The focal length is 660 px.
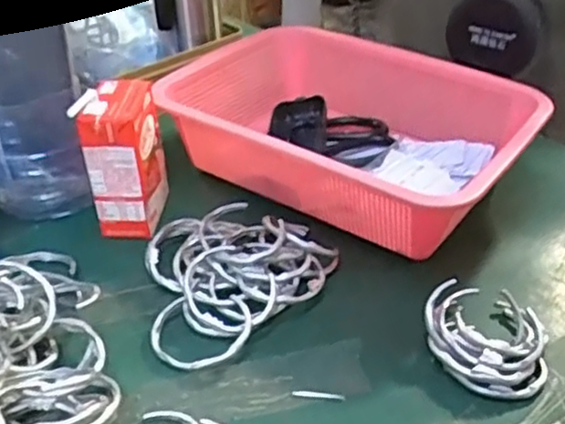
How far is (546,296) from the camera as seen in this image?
475 mm

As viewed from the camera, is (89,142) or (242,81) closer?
(89,142)

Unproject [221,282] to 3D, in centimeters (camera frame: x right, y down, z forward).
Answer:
(-4.3, 5.0, 47.1)

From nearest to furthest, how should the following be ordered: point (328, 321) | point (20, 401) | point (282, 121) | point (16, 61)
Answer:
point (20, 401)
point (328, 321)
point (16, 61)
point (282, 121)

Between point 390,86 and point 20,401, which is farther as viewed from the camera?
point 390,86

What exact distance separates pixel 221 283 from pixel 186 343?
5.0 cm

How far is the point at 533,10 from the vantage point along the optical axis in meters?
0.637

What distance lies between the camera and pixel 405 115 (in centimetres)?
64.6

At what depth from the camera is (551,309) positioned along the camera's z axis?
464 millimetres

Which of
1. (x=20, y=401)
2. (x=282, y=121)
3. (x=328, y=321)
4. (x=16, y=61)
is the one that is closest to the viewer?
(x=20, y=401)

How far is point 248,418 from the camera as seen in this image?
39.5cm

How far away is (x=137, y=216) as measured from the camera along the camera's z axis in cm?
52.0

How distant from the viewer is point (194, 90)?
0.602m

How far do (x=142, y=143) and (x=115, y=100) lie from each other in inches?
1.57

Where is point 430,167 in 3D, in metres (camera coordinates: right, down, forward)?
(0.125, -0.037, 0.555)

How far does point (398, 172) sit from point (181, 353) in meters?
0.234

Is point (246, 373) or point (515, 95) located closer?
point (246, 373)

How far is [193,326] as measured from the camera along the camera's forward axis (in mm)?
449

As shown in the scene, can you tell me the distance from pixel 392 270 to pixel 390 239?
23mm

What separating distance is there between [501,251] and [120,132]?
30.3 cm

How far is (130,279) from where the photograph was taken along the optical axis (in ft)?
1.632

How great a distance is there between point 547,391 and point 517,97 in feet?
0.873

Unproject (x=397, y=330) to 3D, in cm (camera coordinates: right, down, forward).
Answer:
(7.8, 8.0, 44.7)
